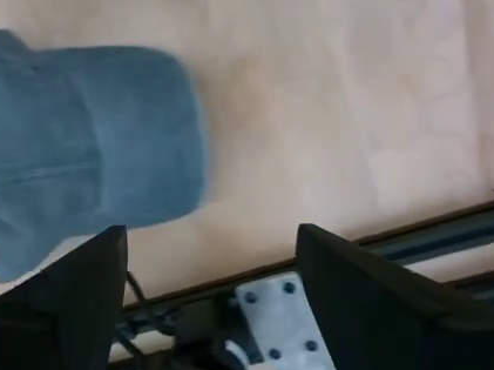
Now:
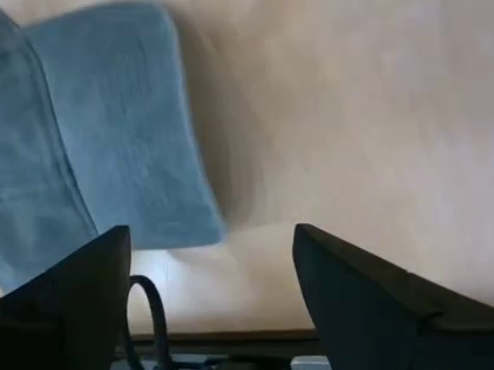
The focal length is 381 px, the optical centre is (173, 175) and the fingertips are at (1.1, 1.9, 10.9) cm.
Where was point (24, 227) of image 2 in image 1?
[50, 200]
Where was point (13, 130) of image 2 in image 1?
[57, 124]
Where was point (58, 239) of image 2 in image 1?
[79, 211]
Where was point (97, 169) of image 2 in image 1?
[126, 157]
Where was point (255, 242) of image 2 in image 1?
[210, 213]
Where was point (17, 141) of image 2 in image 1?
[58, 133]
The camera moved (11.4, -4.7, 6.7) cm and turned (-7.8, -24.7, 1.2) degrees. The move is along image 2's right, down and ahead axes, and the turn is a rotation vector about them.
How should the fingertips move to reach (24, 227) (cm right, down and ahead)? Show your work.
Same point in image 1: (50, 200)
Lens distortion: small
With the camera's turn undone = (50, 200) rotated by (7.8, 24.7, -1.2) degrees = (219, 148)
Parallax in x = 219 - 24 = 195 px
Pixels from centre = 219 - 173 = 46 px
Depth = (focal length * move right - pixels from centre * move ahead) / parallax = (381 * 11.4 - 46 * 6.7) / 195 = (4343.4 - 308.2) / 195 = 4035.2 / 195 = 20.7 cm
Right of the camera = (x - centre x) * depth / focal length = (24 - 173) * 20.7 / 381 = -8.1 cm
Down from the camera = (y - centre y) * depth / focal length = (227 - 175) * 20.7 / 381 = 2.8 cm
From the fingertips = (right, down, depth) - fingertips = (-8.1, 2.8, 20.7) - (1.1, 1.9, 10.9) = (-9.2, 0.9, 9.8) cm
Between the fingers? no
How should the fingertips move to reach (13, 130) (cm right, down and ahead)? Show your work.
Same point in image 1: (57, 124)
Lens distortion: small
With the camera's turn undone = (57, 124) rotated by (7.8, 24.7, -1.2) degrees = (223, 73)
Parallax in x = 223 - 13 = 210 px
Pixels from centre = 223 - 173 = 50 px
Depth = (focal length * move right - pixels from centre * move ahead) / parallax = (381 * 11.4 - 50 * 6.7) / 210 = (4343.4 - 335) / 210 = 4008.4 / 210 = 19.1 cm
Right of the camera = (x - centre x) * depth / focal length = (13 - 173) * 19.1 / 381 = -8.0 cm
Down from the camera = (y - centre y) * depth / focal length = (130 - 175) * 19.1 / 381 = -2.3 cm
From the fingertips = (right, down, depth) - fingertips = (-8.0, -2.3, 19.1) - (1.1, 1.9, 10.9) = (-9.1, -4.2, 8.2) cm
Between the fingers? no
